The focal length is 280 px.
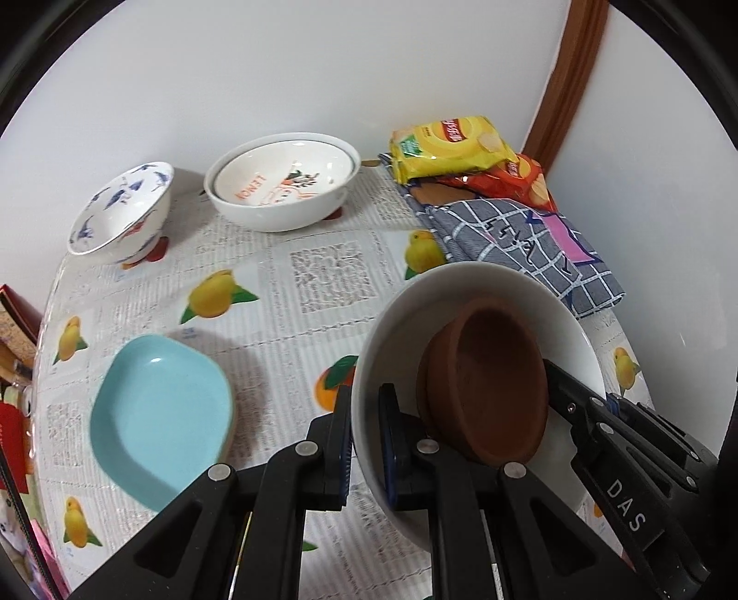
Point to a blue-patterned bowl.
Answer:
[120, 208]

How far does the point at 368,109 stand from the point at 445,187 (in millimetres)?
179

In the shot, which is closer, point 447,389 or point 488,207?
point 447,389

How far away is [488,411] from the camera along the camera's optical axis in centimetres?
11.3

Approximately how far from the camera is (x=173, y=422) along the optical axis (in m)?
0.199

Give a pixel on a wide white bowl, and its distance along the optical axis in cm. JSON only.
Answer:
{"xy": [282, 184], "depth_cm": 36.2}

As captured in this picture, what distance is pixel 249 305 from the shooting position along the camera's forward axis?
0.275 meters

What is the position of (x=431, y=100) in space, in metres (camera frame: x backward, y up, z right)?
(-0.368, 0.376, 0.113)

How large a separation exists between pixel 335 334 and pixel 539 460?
8.04 inches

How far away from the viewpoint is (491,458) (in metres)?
0.086

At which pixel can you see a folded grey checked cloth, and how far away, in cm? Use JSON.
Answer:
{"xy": [531, 245], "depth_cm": 32.3}

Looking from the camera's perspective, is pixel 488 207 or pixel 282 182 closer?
pixel 488 207

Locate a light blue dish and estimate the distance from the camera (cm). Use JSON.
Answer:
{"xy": [160, 416], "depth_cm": 19.8}

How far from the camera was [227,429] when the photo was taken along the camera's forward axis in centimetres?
18.1

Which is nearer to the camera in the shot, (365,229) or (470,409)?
(470,409)

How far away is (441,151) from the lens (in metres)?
0.341

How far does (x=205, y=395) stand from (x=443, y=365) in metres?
0.210

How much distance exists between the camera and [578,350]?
0.112 m

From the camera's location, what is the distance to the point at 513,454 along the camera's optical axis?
0.097 m

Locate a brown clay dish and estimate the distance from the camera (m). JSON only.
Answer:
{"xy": [489, 382], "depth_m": 0.121}

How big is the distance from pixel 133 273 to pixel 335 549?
39.2 centimetres

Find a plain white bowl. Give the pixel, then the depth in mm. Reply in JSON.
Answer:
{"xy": [406, 319], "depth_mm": 109}

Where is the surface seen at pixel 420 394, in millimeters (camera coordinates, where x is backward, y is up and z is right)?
(-100, -27, 20)
